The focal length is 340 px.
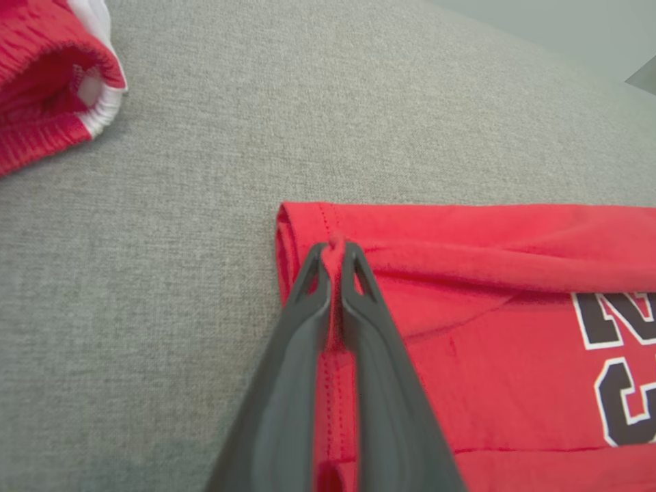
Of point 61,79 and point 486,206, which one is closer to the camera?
point 61,79

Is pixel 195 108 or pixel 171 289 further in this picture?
pixel 195 108

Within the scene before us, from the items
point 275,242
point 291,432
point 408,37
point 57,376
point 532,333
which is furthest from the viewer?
point 408,37

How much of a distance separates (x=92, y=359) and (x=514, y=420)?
150 mm

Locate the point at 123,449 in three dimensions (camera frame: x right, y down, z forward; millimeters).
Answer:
(-56, 56, 90)

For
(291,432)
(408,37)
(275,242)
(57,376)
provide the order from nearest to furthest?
(291,432), (57,376), (275,242), (408,37)

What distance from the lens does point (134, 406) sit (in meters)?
0.09

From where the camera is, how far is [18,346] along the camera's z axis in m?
0.09

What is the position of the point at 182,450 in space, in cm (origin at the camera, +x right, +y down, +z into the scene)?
(-4.1, 5.8, 9.4)

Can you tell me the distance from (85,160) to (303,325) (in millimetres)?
101

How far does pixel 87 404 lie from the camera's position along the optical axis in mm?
90

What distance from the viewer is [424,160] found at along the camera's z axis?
0.553 ft

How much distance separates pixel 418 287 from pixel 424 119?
0.10 metres

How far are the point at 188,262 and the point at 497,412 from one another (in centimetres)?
12.9

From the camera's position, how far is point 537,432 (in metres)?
0.13

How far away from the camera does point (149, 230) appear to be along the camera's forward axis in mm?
111

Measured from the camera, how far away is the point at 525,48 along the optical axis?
12.60 inches

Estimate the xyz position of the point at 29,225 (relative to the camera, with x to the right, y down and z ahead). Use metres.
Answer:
(-0.094, -0.006, 0.100)

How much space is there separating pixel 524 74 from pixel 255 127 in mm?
249

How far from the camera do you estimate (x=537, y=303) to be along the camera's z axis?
15.7cm

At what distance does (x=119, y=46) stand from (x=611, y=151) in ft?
1.09

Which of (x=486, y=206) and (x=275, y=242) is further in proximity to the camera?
(x=486, y=206)

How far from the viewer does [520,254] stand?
0.482 ft
